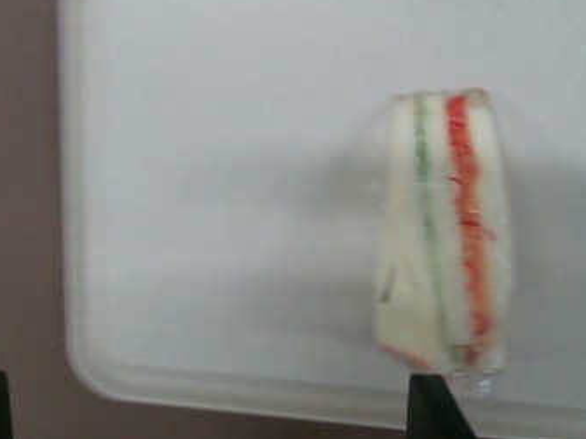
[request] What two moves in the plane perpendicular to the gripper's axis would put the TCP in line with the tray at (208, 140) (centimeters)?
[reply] left: 1.8 cm and up: 3.0 cm
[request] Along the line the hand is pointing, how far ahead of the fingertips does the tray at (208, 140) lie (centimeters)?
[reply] ~22.6 cm
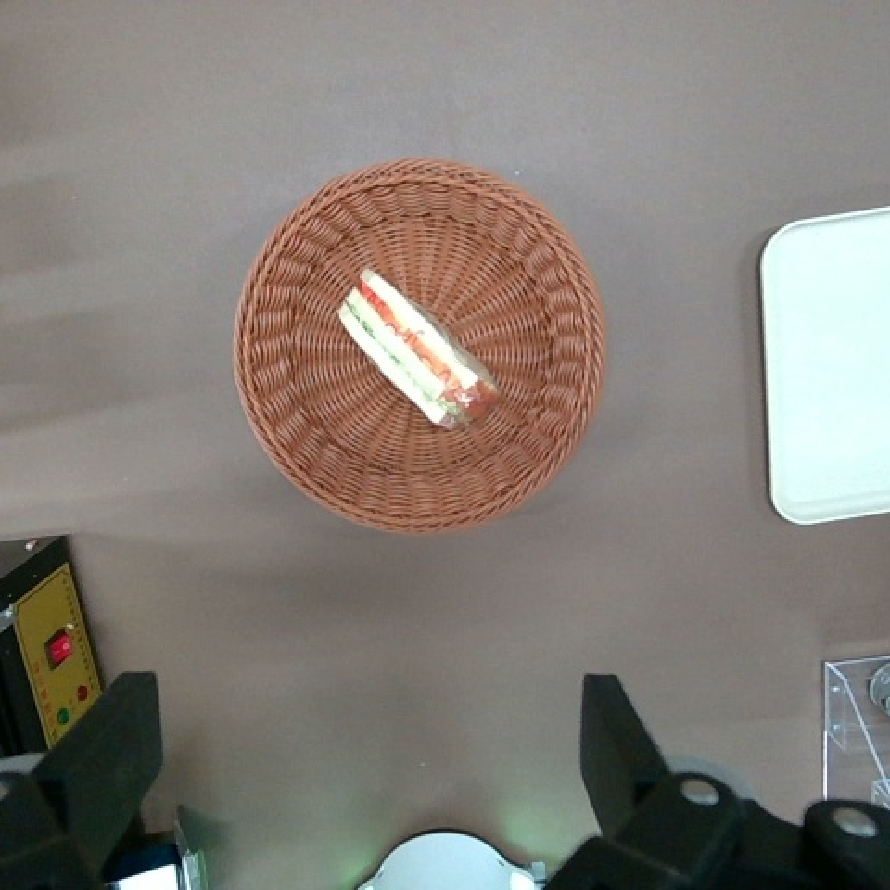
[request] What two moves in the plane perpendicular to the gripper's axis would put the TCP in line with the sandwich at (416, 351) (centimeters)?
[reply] right: 0.5 cm and up: 6.6 cm
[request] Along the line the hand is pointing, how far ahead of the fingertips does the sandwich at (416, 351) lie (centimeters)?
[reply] ~37.5 cm
